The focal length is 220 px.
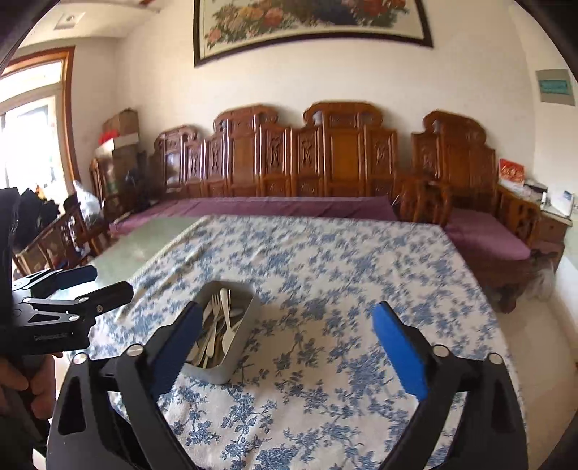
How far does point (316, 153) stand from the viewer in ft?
4.478

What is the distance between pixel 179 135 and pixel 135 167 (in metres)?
0.599

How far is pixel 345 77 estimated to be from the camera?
1143 mm

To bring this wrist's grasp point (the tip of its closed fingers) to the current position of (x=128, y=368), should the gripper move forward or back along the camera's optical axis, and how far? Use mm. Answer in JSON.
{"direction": "back", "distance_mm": 73}

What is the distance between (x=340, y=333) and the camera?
14.88 inches

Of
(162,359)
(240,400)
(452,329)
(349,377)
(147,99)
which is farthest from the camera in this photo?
(147,99)

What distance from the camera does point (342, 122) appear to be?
1.257 m

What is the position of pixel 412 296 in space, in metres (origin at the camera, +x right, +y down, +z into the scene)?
(0.280, 0.118, 0.435)

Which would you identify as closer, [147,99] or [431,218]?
[431,218]

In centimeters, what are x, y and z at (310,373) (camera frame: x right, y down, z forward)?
(3.6, 20.7, 31.2)

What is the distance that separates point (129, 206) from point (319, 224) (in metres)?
1.743

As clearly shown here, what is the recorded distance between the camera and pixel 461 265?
0.498 meters

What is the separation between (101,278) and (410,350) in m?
0.867

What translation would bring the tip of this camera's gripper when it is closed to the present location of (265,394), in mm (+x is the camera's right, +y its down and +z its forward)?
(-36, 193, 154)

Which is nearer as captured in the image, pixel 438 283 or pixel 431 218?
pixel 438 283

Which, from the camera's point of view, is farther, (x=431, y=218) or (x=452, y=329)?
(x=431, y=218)

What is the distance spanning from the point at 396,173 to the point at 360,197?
288 mm

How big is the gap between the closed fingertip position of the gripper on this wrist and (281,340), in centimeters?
28.6

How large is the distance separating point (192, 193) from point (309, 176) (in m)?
0.984

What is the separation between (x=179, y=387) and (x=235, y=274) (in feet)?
1.068

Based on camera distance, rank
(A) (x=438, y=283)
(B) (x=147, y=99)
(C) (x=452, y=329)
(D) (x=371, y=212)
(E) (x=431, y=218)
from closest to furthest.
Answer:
(C) (x=452, y=329), (A) (x=438, y=283), (E) (x=431, y=218), (D) (x=371, y=212), (B) (x=147, y=99)

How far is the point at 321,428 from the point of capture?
22.6cm

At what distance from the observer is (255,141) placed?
1451 millimetres

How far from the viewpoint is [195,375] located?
0.292m

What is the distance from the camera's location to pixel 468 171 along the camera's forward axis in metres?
1.071

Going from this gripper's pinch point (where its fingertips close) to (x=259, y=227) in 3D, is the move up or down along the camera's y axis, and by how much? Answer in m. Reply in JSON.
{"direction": "up", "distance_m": 0.097}

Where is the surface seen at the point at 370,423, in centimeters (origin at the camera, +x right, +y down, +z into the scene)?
(11.6, 25.1, 22.1)
